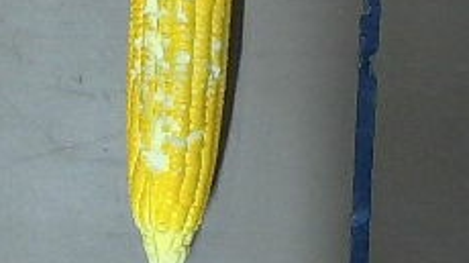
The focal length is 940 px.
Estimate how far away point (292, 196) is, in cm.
50.9
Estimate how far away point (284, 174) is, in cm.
50.7
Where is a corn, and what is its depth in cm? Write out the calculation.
Location: (180, 15)
Edge pixels: (129, 101), (223, 104)
Span in the image = sqrt((223 - 129)^2 + (104 - 101)^2) = 94 px
Physical span ≈ 4.6 cm
Distance = focal length * physical span / span in the image = 940 * 4.6 / 94 = 46.0 cm
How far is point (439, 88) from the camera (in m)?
0.494
